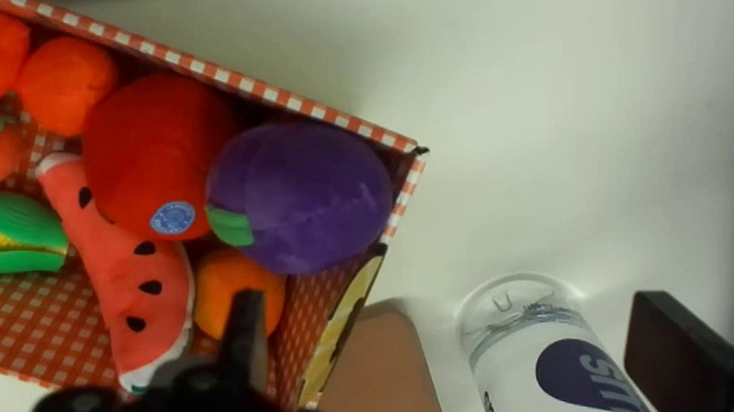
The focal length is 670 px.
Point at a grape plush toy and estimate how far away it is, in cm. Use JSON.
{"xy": [300, 187], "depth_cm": 26.7}
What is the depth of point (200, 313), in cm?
37.3
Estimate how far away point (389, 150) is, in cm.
29.4
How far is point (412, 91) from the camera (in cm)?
37.5
